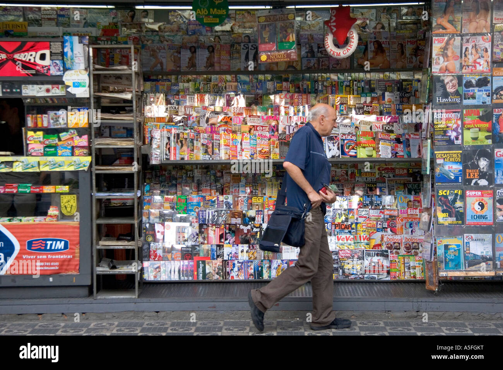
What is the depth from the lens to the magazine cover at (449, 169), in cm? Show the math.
Opposite edges: (448, 150), (448, 183)
Physical size across the view ≈ 31.1 cm
Size in the image = 183 - 150 = 33 px
Focal length ≈ 510 px
Depth = focal length * physical size / size in the image = 510 * 31.1 / 33 = 480.6 cm
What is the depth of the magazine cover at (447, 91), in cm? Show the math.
Opposite edges: (447, 74), (447, 104)
Physical size across the view ≈ 28.3 cm
Size in the image = 104 - 74 = 30 px
Depth = focal length * physical size / size in the image = 510 * 28.3 / 30 = 481.1 cm
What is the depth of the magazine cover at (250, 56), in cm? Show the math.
Opposite edges: (247, 43), (247, 70)
Physical size across the view ≈ 28.8 cm
Size in the image = 70 - 43 = 27 px
Depth = focal length * physical size / size in the image = 510 * 28.8 / 27 = 544.0 cm
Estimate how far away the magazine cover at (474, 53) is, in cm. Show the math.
Opposite edges: (476, 34), (476, 73)
Physical size across the view ≈ 36.9 cm
Size in the image = 73 - 34 = 39 px
Depth = focal length * physical size / size in the image = 510 * 36.9 / 39 = 482.5 cm
